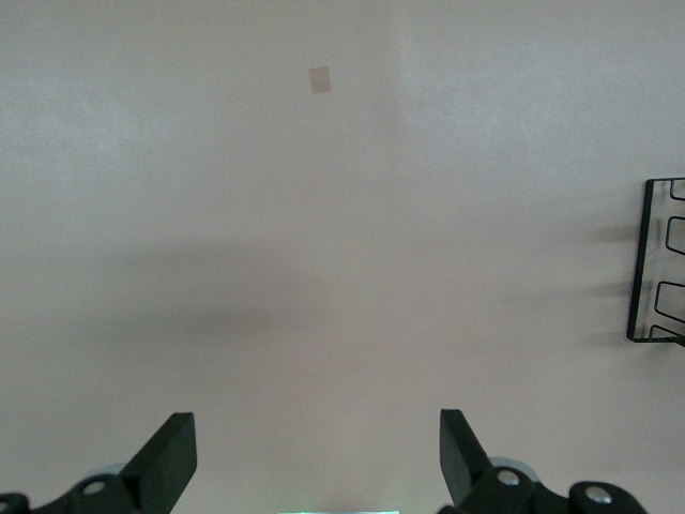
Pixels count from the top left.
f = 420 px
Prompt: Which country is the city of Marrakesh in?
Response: Marrakesh is in Morocco.

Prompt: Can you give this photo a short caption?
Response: Gripper fingers over a nearly empty pale surface

Prompt: For this image, determine the depth of the surface at (28, 32). Answer in millimetres. Format: JSON
Response: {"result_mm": 503}

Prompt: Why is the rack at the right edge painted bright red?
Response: It isn't red; it's black.

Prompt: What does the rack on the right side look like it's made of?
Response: Metal wire, by the look of it

Prompt: is the black cup holder @ (655, 262) closer than 900mm to the camera
Format: JSON
Response: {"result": true}

